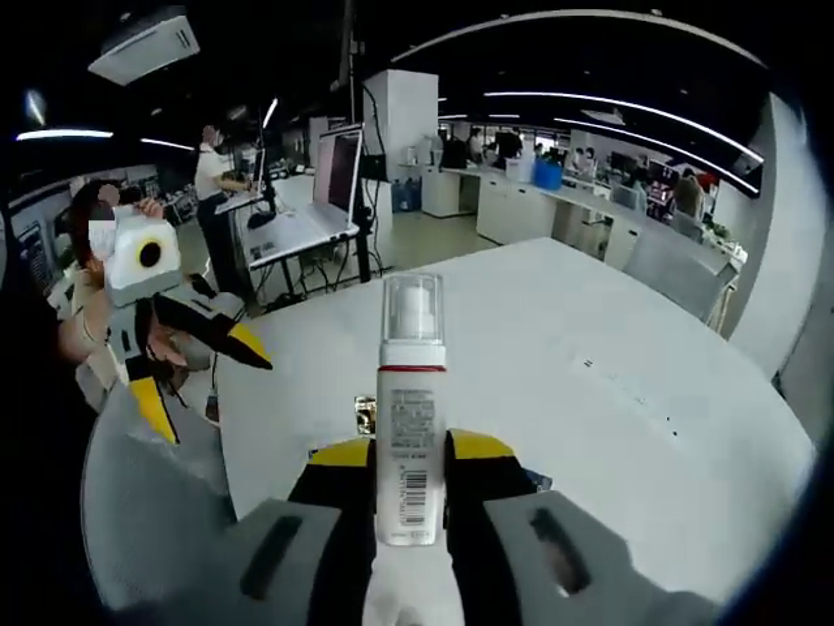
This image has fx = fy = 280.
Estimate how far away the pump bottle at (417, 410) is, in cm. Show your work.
Actual span ≈ 2.6 cm
Edge pixels: (377, 409), (445, 411)
Apparent span = √((445 - 377)² + (411 - 409)²) = 68 px
Depth = focal length × actual span / apparent span = 280 × 2.6 / 68 = 10.7 cm
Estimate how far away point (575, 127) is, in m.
3.52
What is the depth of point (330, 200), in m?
0.66
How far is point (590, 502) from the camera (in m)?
0.22
